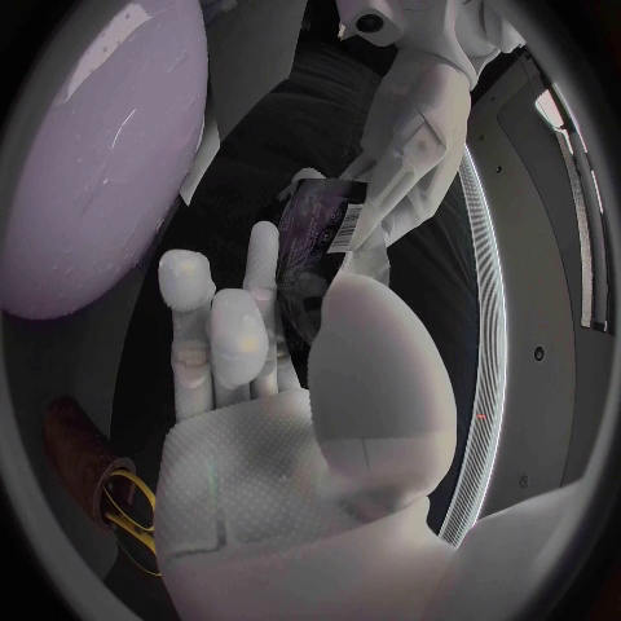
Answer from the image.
(1) Is the distance from the camera to the spot at pixel (255,135) greater than the distance to the spot at pixel (427,271)?
A. No B. Yes
Solution: A.
(2) Could you estimate how far the spot at pixel (449,295) is from the camera?
A. 896 millimeters B. 518 millimeters
Solution: A.
(3) Looking at this photo, would you say the spot at pixel (443,245) is nearer to the camera than the spot at pixel (252,139)?
A. No B. Yes
Solution: A.
(4) Need to know the nearer one: the spot at pixel (453,272) or the spot at pixel (348,153).
A. the spot at pixel (348,153) B. the spot at pixel (453,272)
Solution: A.
(5) I want to know how far the spot at pixel (255,135) is from the spot at pixel (252,139).
A. 30 millimeters B. 15 millimeters C. 64 millimeters D. 134 millimeters
Solution: A.
